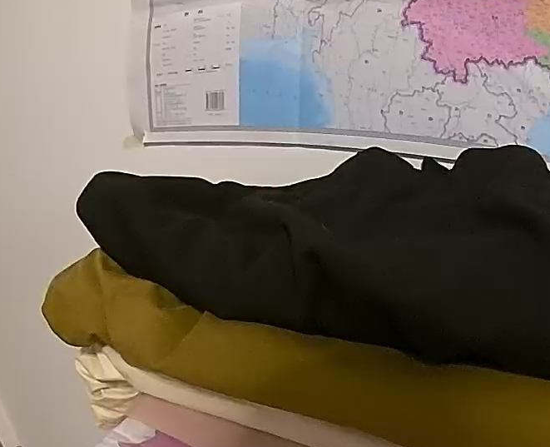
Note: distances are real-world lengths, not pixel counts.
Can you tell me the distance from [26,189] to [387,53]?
64.3 cm

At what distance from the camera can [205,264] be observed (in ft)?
0.956

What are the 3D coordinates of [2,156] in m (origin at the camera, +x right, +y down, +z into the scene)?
(-0.495, -0.151, 0.832)

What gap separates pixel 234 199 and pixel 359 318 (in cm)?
16.8

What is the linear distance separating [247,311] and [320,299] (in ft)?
0.153

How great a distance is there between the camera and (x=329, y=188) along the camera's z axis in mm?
399

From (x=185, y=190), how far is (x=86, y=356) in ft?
0.510

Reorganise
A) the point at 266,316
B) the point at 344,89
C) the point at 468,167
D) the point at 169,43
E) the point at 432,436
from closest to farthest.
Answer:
1. the point at 432,436
2. the point at 266,316
3. the point at 468,167
4. the point at 344,89
5. the point at 169,43

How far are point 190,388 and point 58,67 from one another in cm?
59.5

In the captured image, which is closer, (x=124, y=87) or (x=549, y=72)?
(x=549, y=72)

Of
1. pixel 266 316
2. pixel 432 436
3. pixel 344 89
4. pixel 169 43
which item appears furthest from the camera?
pixel 169 43

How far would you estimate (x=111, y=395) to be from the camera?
397mm

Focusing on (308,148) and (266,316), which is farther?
(308,148)

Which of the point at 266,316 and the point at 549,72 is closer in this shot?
the point at 266,316

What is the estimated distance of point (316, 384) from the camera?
233mm

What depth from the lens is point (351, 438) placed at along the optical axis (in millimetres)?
228

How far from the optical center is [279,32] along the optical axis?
49.7 centimetres

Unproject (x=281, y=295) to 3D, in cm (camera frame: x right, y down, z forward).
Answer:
(0.3, 3.6, 25.2)

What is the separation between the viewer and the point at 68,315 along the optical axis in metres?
0.344

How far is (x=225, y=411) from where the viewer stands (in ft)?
0.896

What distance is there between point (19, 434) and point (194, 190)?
1197 millimetres

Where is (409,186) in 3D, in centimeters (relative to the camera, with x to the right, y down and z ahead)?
(10.0, -3.0, 37.9)

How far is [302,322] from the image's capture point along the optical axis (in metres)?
0.248
